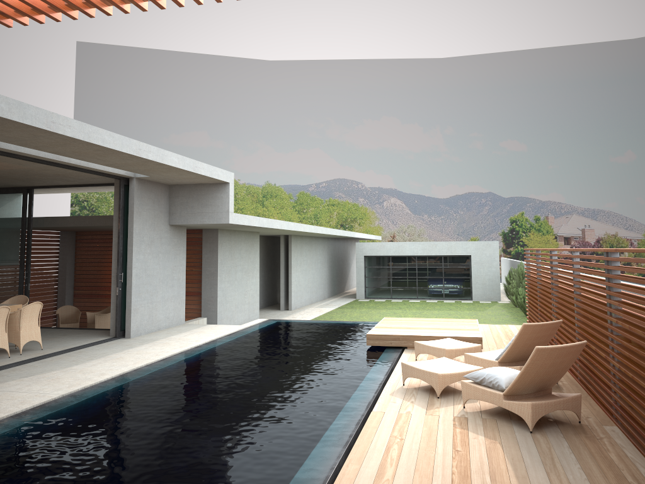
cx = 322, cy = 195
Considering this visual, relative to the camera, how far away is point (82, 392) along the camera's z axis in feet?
22.8

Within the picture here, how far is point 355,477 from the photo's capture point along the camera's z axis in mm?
4301

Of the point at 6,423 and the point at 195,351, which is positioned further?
the point at 195,351

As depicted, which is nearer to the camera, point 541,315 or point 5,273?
point 541,315

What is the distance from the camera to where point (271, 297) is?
2409 centimetres

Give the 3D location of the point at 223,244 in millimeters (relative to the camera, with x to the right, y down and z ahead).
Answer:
(-2808, 1385, 15754)

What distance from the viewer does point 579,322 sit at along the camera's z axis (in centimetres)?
717

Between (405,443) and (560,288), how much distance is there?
14.5 ft

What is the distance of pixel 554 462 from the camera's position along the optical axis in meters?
4.56

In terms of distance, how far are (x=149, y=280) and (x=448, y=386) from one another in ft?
23.7

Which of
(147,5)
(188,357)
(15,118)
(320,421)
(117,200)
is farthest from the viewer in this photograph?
(117,200)

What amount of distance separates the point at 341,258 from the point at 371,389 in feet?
80.3

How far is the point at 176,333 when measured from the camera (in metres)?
11.8

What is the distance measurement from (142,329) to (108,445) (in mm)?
6847

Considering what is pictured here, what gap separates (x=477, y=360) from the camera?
757 centimetres

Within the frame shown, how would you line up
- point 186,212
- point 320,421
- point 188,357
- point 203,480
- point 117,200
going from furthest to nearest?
point 186,212 → point 117,200 → point 188,357 → point 320,421 → point 203,480

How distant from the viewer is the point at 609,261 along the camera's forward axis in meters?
5.70

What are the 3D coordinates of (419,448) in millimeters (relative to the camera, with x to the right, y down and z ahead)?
(858, 2245, 4938)

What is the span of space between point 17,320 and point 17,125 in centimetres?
431

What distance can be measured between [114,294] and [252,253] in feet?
22.5

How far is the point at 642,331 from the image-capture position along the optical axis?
15.3 feet

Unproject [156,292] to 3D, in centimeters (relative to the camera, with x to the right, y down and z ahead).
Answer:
(-364, 214, 1221)

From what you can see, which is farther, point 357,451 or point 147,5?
point 357,451
